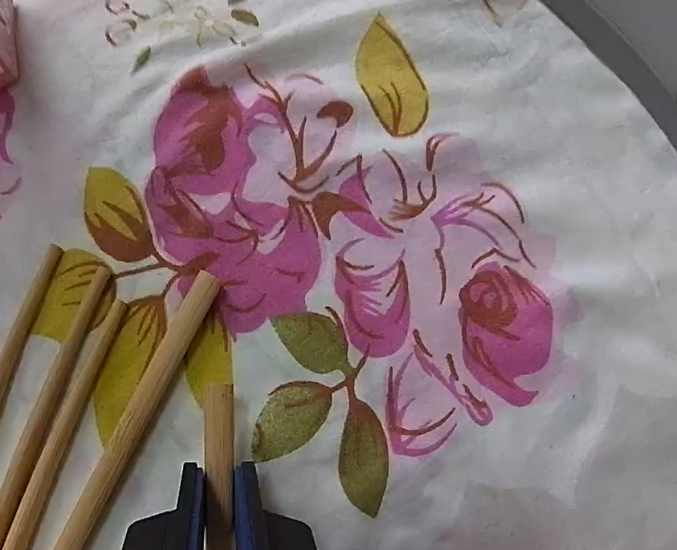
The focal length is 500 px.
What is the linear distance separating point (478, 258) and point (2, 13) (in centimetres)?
19.9

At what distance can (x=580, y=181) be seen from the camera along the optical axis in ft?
0.48

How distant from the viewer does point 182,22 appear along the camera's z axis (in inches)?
6.27

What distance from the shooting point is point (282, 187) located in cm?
14.0

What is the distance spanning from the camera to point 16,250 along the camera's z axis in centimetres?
12.9

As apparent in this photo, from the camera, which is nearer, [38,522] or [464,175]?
[38,522]

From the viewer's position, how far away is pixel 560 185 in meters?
0.15

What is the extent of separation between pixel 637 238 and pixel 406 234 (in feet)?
0.27

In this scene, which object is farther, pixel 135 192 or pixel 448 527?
pixel 135 192

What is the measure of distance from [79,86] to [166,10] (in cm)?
4.5

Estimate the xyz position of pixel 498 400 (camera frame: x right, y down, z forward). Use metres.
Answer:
(0.044, 0.031, 0.126)

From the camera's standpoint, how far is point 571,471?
4.78 inches

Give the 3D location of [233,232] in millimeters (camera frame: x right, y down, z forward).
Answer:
(-29, -12, 135)

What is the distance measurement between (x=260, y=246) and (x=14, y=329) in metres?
0.07

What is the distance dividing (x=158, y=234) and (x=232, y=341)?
1.49 inches

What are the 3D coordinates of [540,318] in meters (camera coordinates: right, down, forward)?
(0.058, 0.010, 0.134)

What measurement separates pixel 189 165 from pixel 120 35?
6.9 centimetres

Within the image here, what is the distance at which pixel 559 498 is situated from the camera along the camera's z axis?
11.9 centimetres

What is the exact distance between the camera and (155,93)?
14.8 cm

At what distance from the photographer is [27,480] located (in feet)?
0.35

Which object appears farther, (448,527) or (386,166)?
(386,166)
